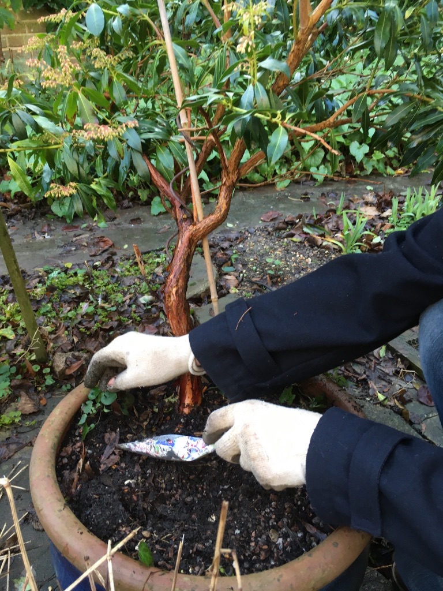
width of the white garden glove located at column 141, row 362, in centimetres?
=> roughly 8.5 cm
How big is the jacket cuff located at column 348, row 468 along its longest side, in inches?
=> roughly 5.3 in
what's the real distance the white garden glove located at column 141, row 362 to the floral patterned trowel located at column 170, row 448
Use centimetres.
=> roughly 14.3 cm
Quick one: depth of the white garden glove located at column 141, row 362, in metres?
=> roughly 0.945 m
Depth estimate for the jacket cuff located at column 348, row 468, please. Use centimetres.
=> roughly 73.2 cm
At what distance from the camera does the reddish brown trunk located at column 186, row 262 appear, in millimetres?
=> roughly 1036 mm
